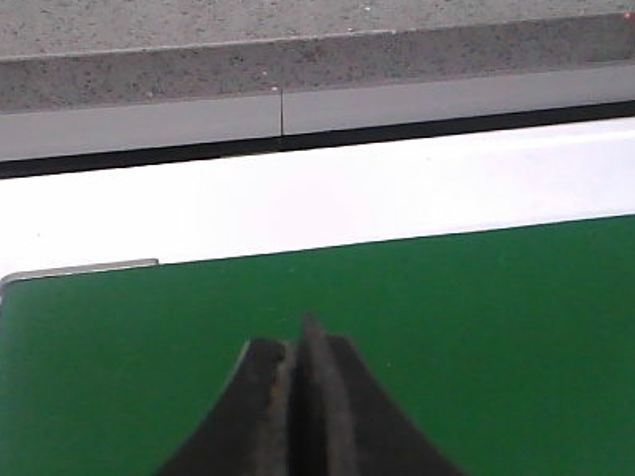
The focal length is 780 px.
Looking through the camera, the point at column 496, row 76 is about 564 mm away.
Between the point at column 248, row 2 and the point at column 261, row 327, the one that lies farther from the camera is the point at column 248, row 2.
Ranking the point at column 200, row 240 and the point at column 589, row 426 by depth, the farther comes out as the point at column 200, row 240.
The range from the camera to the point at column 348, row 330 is 368 mm.
